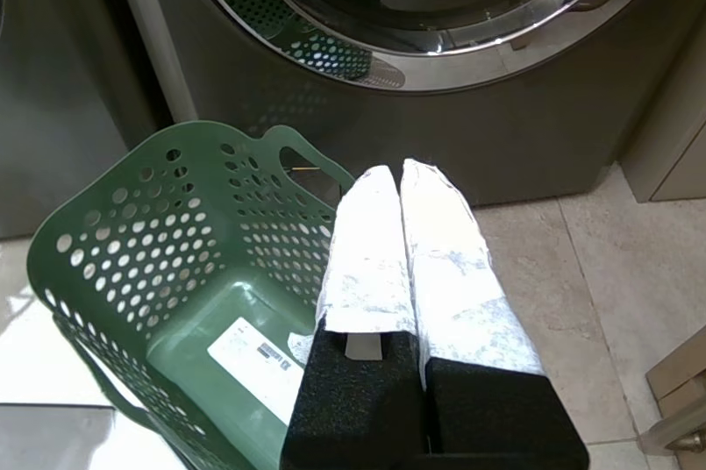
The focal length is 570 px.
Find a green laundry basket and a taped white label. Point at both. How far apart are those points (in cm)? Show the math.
Green laundry basket: pixel (175, 262), depth ~ 75.8 cm
Taped white label: pixel (257, 363), depth ~ 78.3 cm
Gap across the image ~ 17.8 cm
Depth gap = 78.3 - 75.8 = 2.5 cm
Total distance = sqrt(gap across the image**2 + depth gap**2) = sqrt(17.8**2 + 2.5**2) = 18.0 cm
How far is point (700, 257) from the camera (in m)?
0.87
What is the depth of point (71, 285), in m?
0.62
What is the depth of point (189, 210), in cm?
72.6
